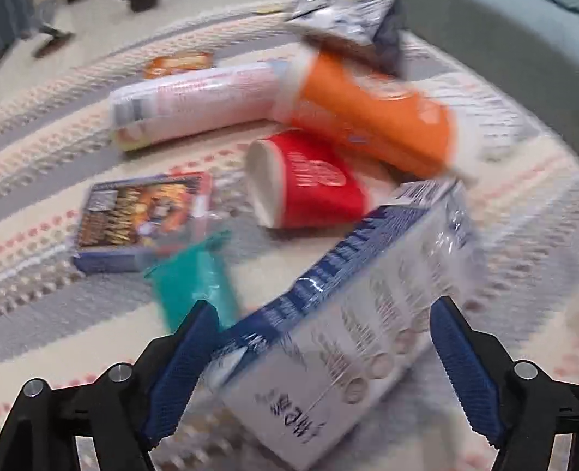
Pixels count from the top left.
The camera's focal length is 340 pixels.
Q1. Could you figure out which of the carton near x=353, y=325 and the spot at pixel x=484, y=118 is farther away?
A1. the spot at pixel x=484, y=118

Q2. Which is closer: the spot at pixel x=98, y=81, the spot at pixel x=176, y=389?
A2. the spot at pixel x=176, y=389

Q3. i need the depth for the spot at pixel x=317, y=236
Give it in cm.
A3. 19.4 cm

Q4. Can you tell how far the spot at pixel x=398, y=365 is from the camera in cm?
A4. 12.0 cm

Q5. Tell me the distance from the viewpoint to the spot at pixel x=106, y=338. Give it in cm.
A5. 15.9 cm

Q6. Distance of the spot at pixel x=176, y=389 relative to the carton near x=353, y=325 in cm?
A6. 6.2 cm

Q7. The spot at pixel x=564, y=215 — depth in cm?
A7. 19.8 cm

